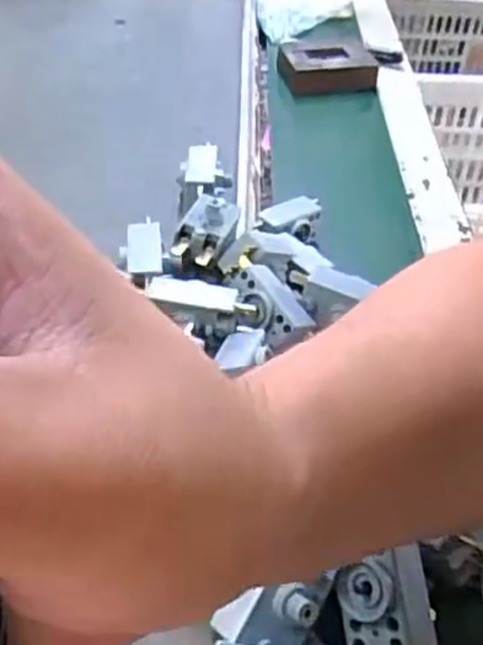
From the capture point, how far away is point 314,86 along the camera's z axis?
27.47 inches

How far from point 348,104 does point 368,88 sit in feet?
0.085

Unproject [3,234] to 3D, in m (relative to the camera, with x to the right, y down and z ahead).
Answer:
(-0.032, -0.012, 0.101)

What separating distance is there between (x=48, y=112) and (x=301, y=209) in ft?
0.781

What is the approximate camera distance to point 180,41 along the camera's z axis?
709mm

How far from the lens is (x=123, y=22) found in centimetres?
71.4

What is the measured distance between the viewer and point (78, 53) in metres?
0.655

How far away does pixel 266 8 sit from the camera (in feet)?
2.631

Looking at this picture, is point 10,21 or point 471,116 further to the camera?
point 471,116

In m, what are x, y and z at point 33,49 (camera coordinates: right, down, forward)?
(-0.180, -0.237, 0.653)

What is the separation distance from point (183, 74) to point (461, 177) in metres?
0.561

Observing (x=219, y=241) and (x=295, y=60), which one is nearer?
(x=219, y=241)

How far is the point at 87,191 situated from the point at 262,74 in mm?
223

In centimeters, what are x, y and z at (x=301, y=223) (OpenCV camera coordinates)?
(3.9, -6.5, 51.2)

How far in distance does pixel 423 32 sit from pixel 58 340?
4.492ft

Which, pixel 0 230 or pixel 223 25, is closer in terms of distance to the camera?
pixel 0 230

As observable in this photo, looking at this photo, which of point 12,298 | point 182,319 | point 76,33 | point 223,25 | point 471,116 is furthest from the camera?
point 471,116

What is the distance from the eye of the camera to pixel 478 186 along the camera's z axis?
1.119 metres

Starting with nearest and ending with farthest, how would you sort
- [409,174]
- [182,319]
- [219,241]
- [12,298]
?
1. [12,298]
2. [182,319]
3. [219,241]
4. [409,174]

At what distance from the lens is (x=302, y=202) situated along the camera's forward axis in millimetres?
527

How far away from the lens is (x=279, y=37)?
794mm

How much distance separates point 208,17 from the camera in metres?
0.755

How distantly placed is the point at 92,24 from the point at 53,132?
6.13 inches
